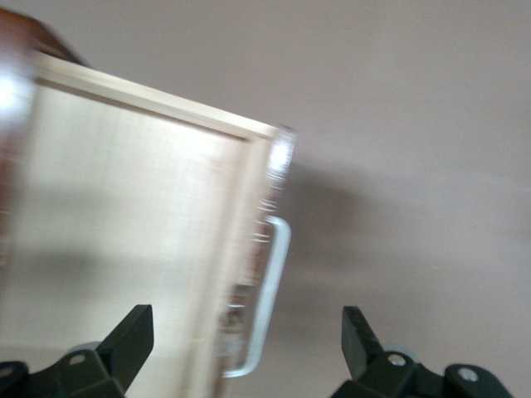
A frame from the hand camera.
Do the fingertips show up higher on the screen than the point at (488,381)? Yes.
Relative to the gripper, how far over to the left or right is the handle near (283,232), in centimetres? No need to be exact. About 3 centimetres right.
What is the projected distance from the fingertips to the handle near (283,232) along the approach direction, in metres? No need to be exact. Estimated 0.30 metres.
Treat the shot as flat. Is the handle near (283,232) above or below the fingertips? The handle near (283,232) appears above the fingertips in the shot.
